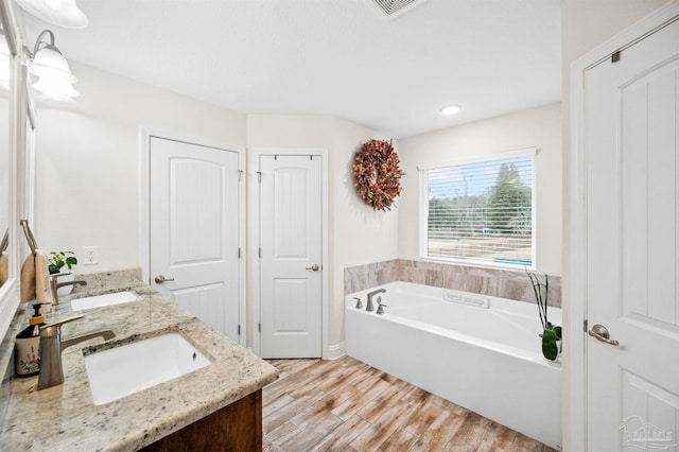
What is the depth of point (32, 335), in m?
0.83
